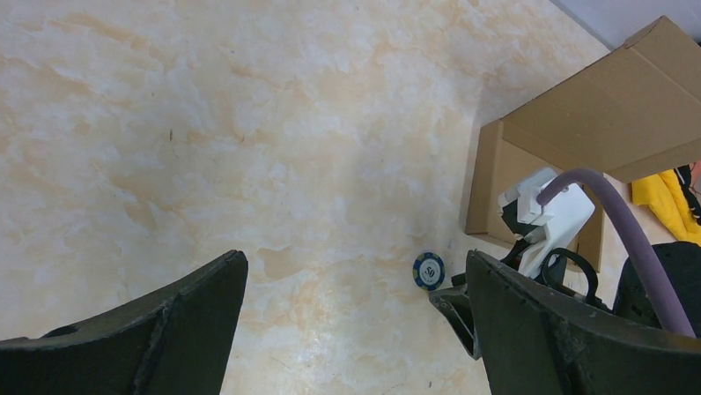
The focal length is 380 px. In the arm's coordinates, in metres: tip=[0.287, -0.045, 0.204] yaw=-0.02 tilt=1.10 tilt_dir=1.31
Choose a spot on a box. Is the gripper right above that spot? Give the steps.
Box: pixel (624, 122)
Spot straight below the gripper: (255, 269)
Gap right in the picture ≈ 0.365 m
Gap up in the picture ≈ 0.160 m
Picture right, in the arm's axes = (cos(yaw), sin(yaw)) = (cos(-0.02), sin(-0.02)) = (1.000, -0.020)
Picture up, in the arm's axes = (-sin(yaw), cos(yaw)) = (0.020, 1.000)
Move = gap right × picture right + gap up × picture up = 0.365 × (1.000, -0.020) + 0.160 × (0.020, 1.000) = (0.368, 0.153) m
Goal = tip + move = (0.287, -0.045) + (0.368, 0.153) = (0.655, 0.108) m
Length of the move = √(0.368² + 0.153²) = 0.399 m
Lined up (within 0.02 m)? 0.399 ≥ 0.02, so no
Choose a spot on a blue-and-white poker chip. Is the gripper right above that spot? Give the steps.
Blue-and-white poker chip: pixel (427, 264)
Spot straight below the gripper: (255, 269)
Gap right in the picture ≈ 0.176 m
Gap up in the picture ≈ 0.008 m
Picture right, in the arm's axes = (cos(yaw), sin(yaw)) = (cos(-0.02), sin(-0.02)) = (1.000, -0.020)
Picture up, in the arm's axes = (-sin(yaw), cos(yaw)) = (0.020, 1.000)
Move = gap right × picture right + gap up × picture up = 0.176 × (1.000, -0.020) + 0.008 × (0.020, 1.000) = (0.176, 0.004) m
Goal = tip + move = (0.287, -0.045) + (0.176, 0.004) = (0.463, -0.041) m
Length of the move = √(0.176² + 0.004²) = 0.176 m
Lined up (within 0.02 m)? 0.176 ≥ 0.02, so no
